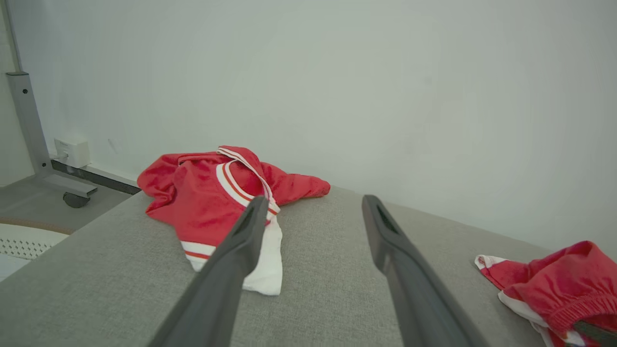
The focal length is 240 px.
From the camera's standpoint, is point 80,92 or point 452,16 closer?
point 452,16

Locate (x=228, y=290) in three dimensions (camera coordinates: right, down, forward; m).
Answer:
(-0.022, 0.034, 0.065)

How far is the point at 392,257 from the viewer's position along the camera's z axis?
0.238ft

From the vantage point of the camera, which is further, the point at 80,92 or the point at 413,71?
the point at 80,92

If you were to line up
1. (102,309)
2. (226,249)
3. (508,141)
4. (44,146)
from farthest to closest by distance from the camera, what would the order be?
(44,146) > (508,141) > (102,309) > (226,249)

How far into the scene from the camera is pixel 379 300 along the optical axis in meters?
0.229

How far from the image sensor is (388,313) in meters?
0.219

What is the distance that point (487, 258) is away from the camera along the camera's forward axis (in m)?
0.312

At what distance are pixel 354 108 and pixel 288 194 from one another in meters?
0.337

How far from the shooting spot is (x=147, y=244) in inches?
9.42

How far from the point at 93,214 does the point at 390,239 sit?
2.925 ft

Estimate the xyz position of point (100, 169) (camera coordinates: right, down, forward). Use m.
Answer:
(-0.693, 0.007, 0.773)

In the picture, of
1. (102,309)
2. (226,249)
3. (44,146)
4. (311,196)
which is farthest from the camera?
(44,146)

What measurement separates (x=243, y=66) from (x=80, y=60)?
1.618ft

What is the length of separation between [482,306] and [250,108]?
1.921 feet

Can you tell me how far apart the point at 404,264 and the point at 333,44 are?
560mm

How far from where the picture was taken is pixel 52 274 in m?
0.197

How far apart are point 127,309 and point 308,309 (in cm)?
14.4

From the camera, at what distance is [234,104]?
62.1cm

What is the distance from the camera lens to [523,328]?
0.235m

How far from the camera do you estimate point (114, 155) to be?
29.39 inches

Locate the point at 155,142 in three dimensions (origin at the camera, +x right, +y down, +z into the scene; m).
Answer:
(-0.454, -0.075, 0.704)

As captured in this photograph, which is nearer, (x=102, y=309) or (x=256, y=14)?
(x=102, y=309)
